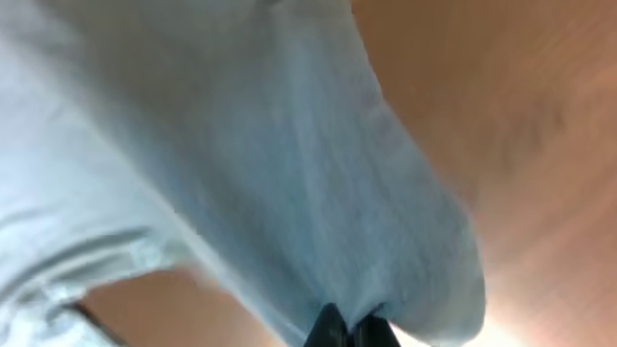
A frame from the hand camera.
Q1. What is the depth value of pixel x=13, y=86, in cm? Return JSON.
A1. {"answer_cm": 31.7}

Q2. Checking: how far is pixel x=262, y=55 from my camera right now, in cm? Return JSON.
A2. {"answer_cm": 29.9}

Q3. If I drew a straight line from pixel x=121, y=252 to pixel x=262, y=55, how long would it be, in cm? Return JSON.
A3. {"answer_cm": 18.3}

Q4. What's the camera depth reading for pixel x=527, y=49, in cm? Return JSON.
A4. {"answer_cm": 31.3}

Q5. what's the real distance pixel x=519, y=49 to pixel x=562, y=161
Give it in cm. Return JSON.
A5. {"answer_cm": 9.1}

